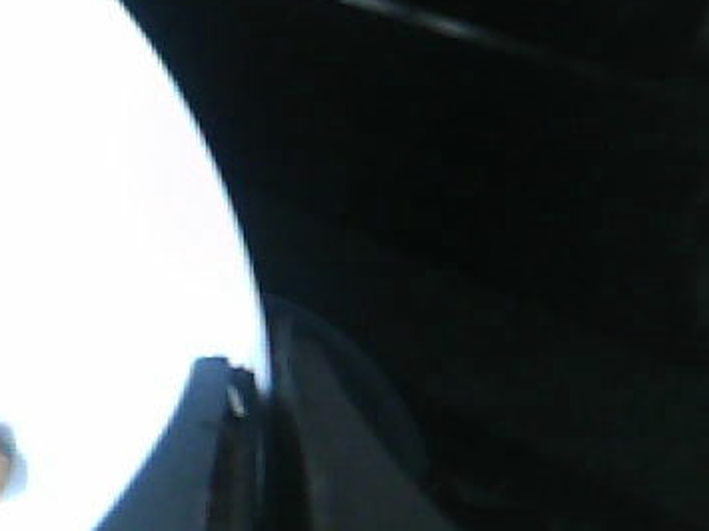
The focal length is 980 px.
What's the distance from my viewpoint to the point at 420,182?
Around 27.9 cm.
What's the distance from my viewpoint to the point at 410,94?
Around 28.6 cm.
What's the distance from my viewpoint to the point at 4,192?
Around 12.8 cm.
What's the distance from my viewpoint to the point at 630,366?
Around 26.1 cm.
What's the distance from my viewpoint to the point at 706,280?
Around 26.4 cm.
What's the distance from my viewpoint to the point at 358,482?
Around 8.6 cm.
